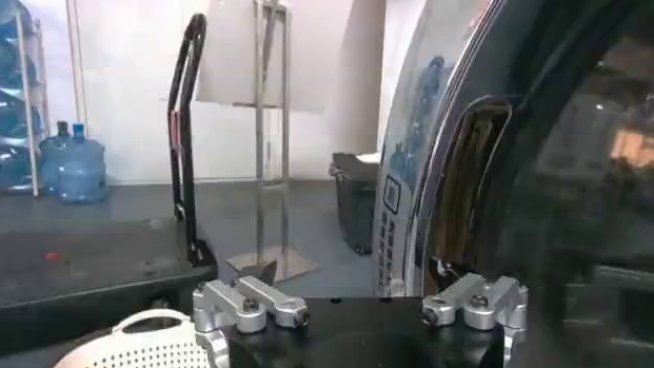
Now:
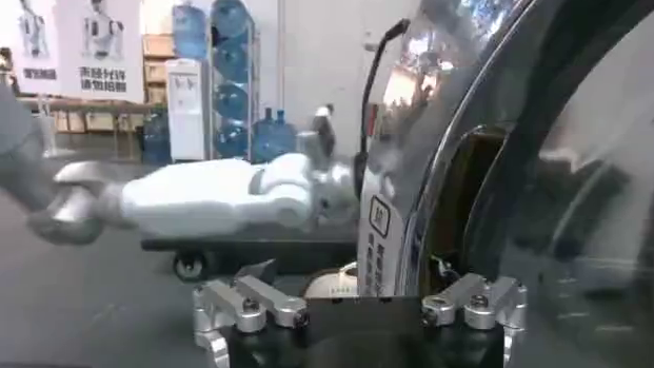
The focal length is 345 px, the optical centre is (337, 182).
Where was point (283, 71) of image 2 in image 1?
[82, 76]
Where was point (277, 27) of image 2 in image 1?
[67, 22]
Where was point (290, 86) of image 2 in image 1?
[93, 95]
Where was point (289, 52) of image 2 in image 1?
[87, 53]
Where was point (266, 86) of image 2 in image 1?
[57, 94]
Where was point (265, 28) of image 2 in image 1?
[49, 21]
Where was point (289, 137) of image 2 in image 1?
[93, 158]
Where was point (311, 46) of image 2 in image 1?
[118, 49]
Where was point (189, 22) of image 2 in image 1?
out of view
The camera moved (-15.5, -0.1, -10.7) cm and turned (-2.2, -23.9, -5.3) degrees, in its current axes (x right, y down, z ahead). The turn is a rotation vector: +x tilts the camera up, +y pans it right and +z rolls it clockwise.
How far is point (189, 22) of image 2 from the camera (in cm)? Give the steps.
In image 1: out of view, so can't triangulate
Estimated depth ≈ 284.6 cm
